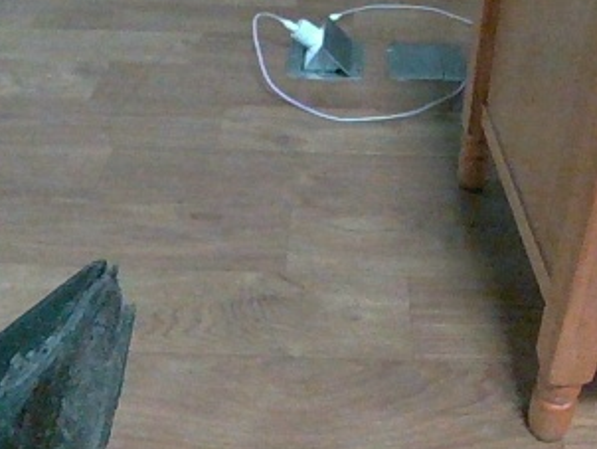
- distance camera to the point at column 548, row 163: 62.7 cm.
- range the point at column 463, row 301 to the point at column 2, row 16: 94.9 cm.
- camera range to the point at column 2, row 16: 134.7 cm.
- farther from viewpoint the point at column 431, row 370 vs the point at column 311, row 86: The point at column 311, row 86.
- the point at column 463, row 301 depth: 84.0 cm.
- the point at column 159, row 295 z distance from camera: 85.8 cm.
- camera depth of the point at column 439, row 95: 115.5 cm.
